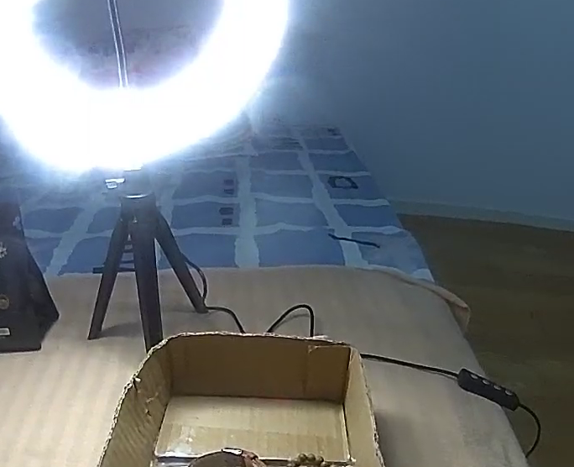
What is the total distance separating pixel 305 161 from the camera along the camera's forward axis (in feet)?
4.090

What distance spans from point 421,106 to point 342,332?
1.386 meters

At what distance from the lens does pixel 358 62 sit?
1.684m

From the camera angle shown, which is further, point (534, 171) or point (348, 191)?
point (534, 171)

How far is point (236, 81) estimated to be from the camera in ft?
1.306

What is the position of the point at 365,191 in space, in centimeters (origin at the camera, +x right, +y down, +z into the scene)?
(15.9, -8.9, 105.6)

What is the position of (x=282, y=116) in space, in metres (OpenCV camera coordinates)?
(-0.014, -0.407, 1.750)

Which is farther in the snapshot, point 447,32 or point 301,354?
point 447,32

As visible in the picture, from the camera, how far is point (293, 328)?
549 mm

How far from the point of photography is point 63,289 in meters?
0.625

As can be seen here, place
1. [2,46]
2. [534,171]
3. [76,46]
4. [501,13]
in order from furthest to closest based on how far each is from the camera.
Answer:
[534,171]
[501,13]
[76,46]
[2,46]

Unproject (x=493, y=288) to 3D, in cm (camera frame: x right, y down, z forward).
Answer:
(59.5, 13.4, 141.0)

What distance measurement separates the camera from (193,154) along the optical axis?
1248mm

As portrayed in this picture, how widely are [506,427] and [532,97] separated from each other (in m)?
1.625

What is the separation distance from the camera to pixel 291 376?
0.432 meters

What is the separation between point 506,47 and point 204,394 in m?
1.698

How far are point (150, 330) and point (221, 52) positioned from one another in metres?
0.257

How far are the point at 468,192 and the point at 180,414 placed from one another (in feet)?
5.523

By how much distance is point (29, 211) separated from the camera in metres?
0.932

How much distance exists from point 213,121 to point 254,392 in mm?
235

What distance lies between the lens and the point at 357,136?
1786 millimetres

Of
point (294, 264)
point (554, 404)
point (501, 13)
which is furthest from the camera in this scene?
point (501, 13)
